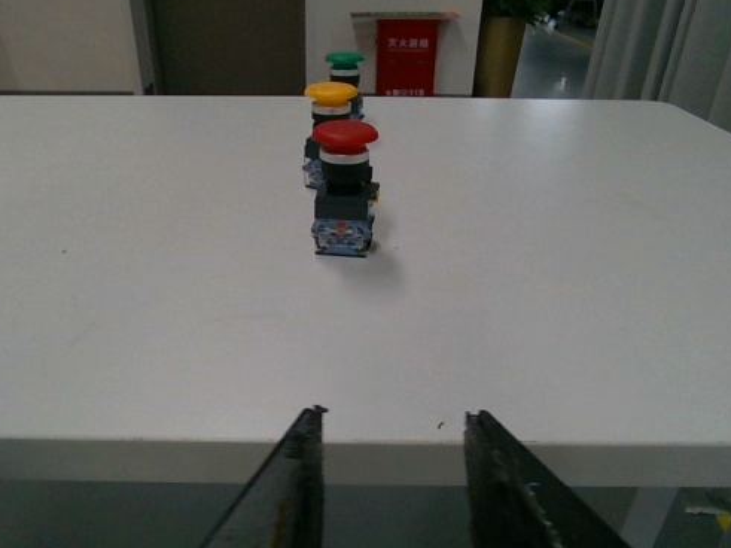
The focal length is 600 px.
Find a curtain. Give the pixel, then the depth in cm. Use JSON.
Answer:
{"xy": [706, 33], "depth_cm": 120.4}

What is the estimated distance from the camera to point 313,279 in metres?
0.35

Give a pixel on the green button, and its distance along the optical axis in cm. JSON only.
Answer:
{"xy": [344, 63], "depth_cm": 57.0}

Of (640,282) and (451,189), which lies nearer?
(640,282)

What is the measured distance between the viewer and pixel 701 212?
1.524 ft

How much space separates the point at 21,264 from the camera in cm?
35.4

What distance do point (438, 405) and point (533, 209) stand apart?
24.5cm

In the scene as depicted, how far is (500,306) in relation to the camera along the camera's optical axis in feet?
1.09

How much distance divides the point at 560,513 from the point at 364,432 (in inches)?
6.84

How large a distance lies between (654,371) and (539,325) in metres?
0.06

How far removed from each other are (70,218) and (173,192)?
0.258 ft

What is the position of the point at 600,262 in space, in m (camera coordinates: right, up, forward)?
(0.148, 0.007, 0.383)

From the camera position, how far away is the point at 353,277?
0.35 meters

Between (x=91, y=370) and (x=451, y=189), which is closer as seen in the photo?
(x=91, y=370)

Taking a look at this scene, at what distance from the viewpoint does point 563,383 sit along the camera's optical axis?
0.903 feet

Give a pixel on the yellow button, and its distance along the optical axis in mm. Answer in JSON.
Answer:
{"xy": [331, 96], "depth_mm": 432}

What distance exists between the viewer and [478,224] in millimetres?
426

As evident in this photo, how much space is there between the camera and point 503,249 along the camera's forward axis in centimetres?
39.2

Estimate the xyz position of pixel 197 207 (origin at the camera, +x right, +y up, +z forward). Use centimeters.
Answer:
(-12.4, 4.9, 43.3)

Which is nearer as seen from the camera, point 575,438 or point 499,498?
point 499,498
